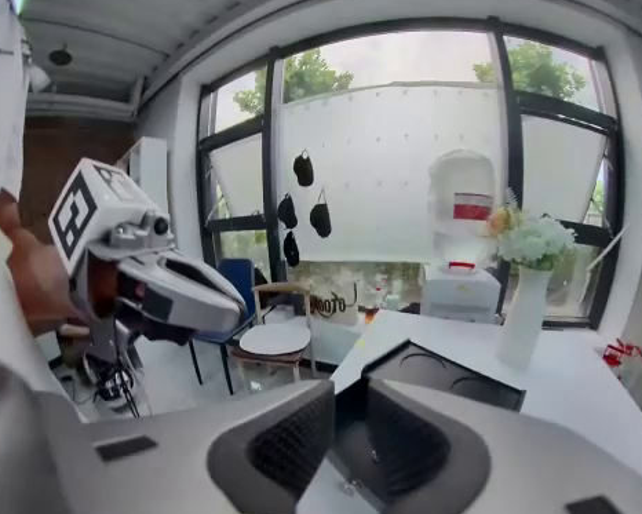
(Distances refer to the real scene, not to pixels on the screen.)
The segment joining the spot at (188,174) and the spot at (448,250) has a length of 7.7 ft.
The spot at (207,174) appears at a camera distance of 6.7 ft.
From where the picture was taken, the spot at (188,320) is about 0.5 ft away.
The distance between the lens and the spot at (188,174) is 6.2 ft.
The depth of the spot at (396,303) is 4.2 ft.
The spot at (506,371) lies at roughly 1.0 ft from the camera.
Comparing the spot at (368,312) and the spot at (448,250), the smaller distance from the camera belongs to the spot at (448,250).
Taking depth into account, the spot at (188,320) and the spot at (506,371) are 1.9 ft apart.
